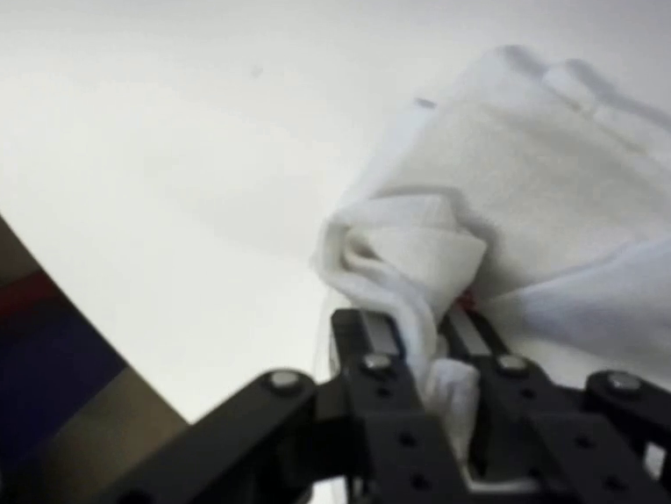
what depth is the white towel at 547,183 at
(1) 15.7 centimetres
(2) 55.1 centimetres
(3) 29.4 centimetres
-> 1
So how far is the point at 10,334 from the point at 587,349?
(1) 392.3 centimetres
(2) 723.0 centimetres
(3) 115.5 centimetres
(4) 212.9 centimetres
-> 3
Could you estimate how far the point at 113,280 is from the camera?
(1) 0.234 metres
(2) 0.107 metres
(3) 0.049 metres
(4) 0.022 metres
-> 1
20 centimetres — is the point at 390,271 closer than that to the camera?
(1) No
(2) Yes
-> 2
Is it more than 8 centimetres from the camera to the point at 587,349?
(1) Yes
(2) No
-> 1
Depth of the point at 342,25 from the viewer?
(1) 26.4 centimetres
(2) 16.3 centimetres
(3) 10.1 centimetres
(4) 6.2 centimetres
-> 2
